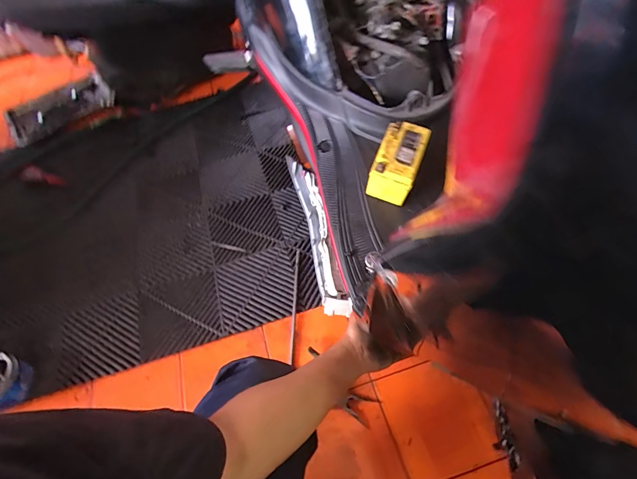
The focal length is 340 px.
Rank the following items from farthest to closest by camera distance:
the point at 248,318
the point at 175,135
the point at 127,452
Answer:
the point at 175,135, the point at 248,318, the point at 127,452

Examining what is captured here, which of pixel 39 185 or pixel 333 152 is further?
pixel 39 185

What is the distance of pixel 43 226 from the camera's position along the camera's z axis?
3.675ft

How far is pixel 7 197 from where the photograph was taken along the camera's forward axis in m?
1.163

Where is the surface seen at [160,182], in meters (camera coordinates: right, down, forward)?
(-0.511, -0.182, 1.103)

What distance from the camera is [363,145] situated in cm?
63.6

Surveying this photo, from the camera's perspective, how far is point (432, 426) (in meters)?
0.680

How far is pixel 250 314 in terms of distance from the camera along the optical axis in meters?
0.834

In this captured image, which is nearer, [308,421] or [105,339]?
[308,421]

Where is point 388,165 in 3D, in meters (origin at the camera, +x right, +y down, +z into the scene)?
(0.111, -0.118, 0.542)

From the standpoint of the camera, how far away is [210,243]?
0.969 meters

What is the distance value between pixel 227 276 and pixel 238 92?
0.740 meters

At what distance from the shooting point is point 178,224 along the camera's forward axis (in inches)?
39.88

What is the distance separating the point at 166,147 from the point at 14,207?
0.547m

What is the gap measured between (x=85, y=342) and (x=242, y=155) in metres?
0.694

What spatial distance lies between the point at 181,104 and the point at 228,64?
615 millimetres

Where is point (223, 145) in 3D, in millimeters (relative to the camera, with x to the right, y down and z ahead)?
(-336, -332, 1208)

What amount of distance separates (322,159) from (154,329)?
58.9 cm

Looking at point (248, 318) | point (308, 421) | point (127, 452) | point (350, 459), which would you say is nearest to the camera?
point (127, 452)

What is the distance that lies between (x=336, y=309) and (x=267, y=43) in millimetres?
570

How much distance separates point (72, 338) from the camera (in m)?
0.867

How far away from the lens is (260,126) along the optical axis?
1235mm

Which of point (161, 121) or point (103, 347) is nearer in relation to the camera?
point (103, 347)
